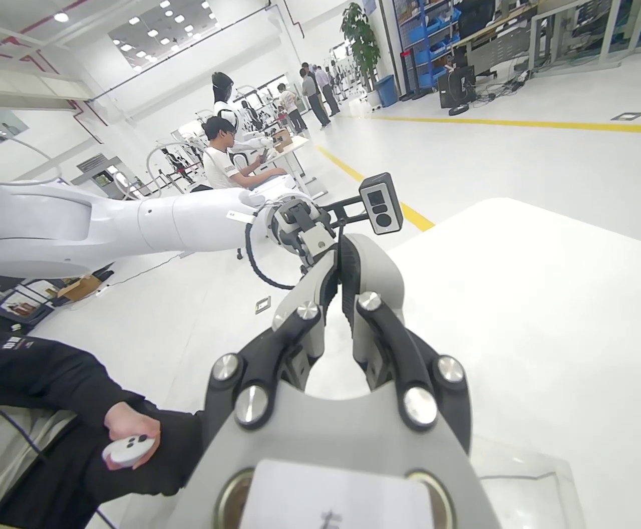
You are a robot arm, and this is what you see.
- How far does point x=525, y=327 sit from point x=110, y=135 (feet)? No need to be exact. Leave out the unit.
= 25
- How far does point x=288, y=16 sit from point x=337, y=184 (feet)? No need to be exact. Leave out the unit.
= 17
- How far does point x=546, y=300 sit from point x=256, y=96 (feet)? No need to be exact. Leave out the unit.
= 22
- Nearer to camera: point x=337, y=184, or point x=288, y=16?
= point x=337, y=184
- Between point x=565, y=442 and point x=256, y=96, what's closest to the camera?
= point x=565, y=442
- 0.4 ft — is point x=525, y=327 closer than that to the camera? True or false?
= false
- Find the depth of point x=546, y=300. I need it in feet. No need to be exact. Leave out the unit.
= 1
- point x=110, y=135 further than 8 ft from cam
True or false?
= true
